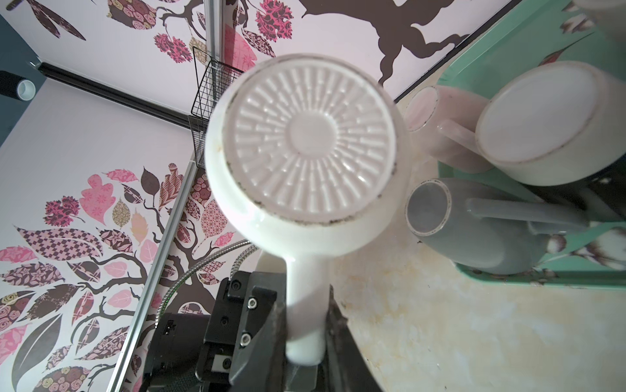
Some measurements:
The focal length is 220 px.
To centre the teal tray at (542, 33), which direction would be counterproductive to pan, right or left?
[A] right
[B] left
[B] left
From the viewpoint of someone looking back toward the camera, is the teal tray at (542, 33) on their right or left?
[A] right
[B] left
[B] left
